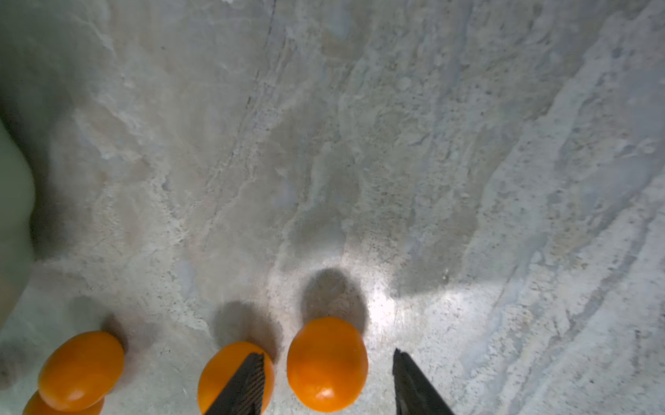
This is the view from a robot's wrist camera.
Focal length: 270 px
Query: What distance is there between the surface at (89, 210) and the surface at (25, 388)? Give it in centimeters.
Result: Just about 14.7 centimeters.
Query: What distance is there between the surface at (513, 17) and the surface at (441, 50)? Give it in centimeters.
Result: Just about 2.1 centimeters.
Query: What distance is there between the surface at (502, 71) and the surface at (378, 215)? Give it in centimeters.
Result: Just about 5.9 centimeters.
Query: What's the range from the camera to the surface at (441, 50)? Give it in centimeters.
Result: Roughly 8.8 centimeters from the viewpoint.
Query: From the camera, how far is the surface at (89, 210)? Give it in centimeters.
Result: The camera is 12.3 centimeters from the surface at (89, 210).
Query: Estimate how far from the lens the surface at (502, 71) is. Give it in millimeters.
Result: About 88 millimeters from the camera.
